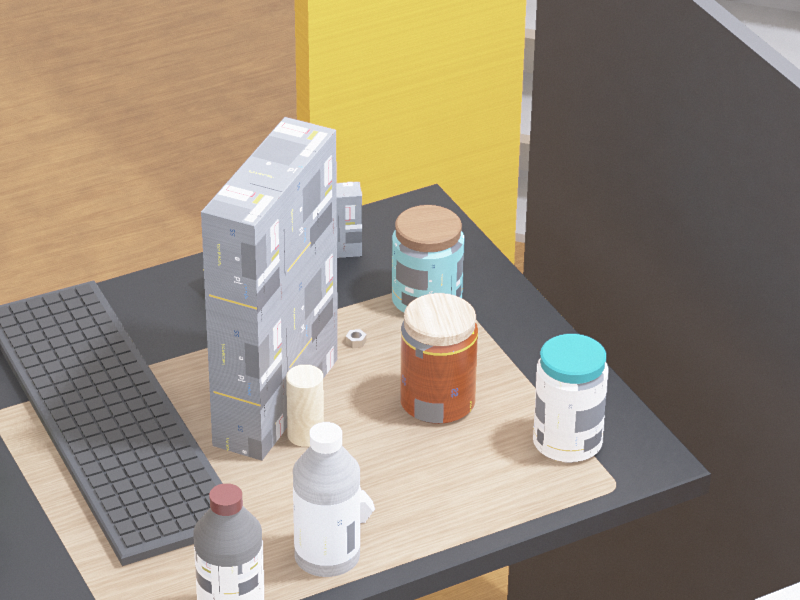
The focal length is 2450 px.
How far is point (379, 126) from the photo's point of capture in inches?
147.46

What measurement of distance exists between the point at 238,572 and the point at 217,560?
0.02m

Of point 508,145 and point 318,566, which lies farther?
point 508,145

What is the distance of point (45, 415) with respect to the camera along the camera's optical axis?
252.5 cm

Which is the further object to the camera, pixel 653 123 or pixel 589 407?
pixel 653 123

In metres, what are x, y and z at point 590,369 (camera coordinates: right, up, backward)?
(0.189, -0.069, -2.426)

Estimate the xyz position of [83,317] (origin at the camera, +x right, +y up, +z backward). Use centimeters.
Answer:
(-34.3, -1.9, -265.4)

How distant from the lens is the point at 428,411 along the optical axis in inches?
99.46

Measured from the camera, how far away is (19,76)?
4507mm

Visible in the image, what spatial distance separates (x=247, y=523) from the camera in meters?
2.24

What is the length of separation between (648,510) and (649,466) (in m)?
0.05

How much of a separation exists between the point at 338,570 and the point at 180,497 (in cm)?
18.3

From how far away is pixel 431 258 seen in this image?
2627 millimetres

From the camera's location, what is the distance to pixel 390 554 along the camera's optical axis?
2.38m

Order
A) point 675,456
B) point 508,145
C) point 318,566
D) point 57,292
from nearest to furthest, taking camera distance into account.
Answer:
point 318,566, point 675,456, point 57,292, point 508,145

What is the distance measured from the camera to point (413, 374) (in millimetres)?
2508

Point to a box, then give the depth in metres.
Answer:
(270, 282), 2.388 metres

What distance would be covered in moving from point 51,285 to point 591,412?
5.663 ft
